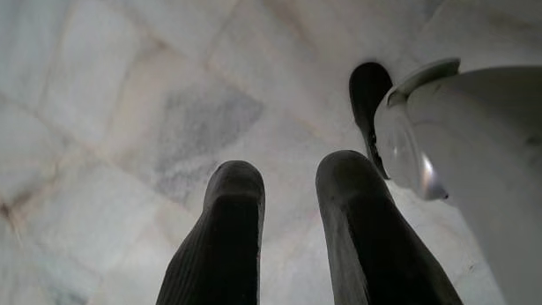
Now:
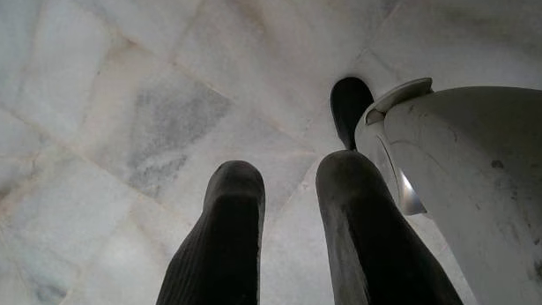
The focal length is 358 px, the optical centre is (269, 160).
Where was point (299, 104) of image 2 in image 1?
[335, 109]
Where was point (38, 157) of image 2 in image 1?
[61, 161]
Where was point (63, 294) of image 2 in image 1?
[84, 303]
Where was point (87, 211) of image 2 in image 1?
[111, 217]
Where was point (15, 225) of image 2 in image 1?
[35, 231]
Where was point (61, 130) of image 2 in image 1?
[86, 134]
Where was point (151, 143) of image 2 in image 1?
[180, 147]
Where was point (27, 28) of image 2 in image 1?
[54, 29]
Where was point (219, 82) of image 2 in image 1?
[252, 86]
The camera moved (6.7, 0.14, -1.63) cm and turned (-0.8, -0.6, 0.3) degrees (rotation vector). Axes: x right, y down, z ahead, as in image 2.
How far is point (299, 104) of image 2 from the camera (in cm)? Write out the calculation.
In image 1: (335, 109)
Lens distortion: small
Without the rotation = (335, 109) rotated by (0.8, 0.6, -0.3) degrees = (339, 103)
Disparity in x = 339 - 299 = 40 px
Pixels from centre = 339 - 269 = 70 px
Depth = (focal length * move right - pixels from centre * move ahead) / disparity = (358 * 6.7 - 70 * (-1.63)) / 40 = (2398.6 - (-114.1)) / 40 = 2512.7 / 40 = 62.8 cm
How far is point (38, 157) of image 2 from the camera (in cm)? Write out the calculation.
In image 1: (61, 161)
Lens distortion: small
Without the rotation = (61, 161) rotated by (0.8, 0.6, -0.3) degrees = (66, 157)
Disparity in x = 66 - 38 = 28 px
Pixels from centre = 66 - 269 = -203 px
Depth = (focal length * move right - pixels from centre * move ahead) / disparity = (358 * 6.7 - (-203) * (-1.63)) / 28 = (2398.6 - 330.89) / 28 = 2067.71 / 28 = 73.8 cm
